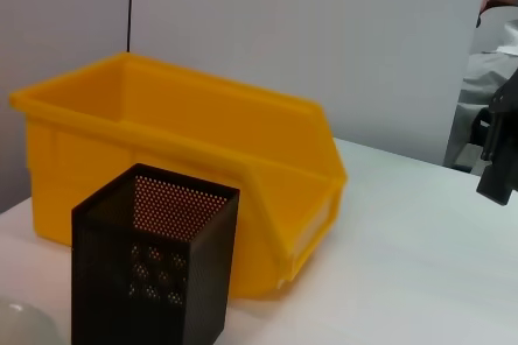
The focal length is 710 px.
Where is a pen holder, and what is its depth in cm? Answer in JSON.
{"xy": [154, 233], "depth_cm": 38.5}
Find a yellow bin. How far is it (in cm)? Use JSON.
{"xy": [131, 108], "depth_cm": 61.9}
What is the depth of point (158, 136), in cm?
47.2
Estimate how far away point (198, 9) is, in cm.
83.4
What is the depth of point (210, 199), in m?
0.449
